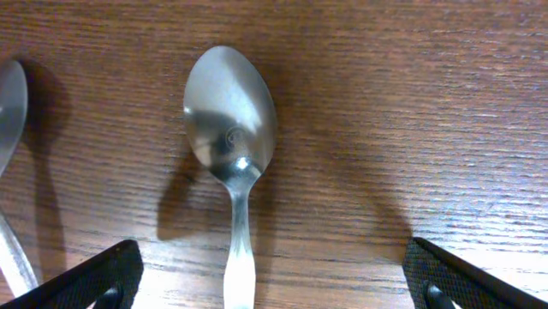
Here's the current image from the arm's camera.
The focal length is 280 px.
lateral correction for the metal spoon @ (20, 275) - left by 0.10 meters
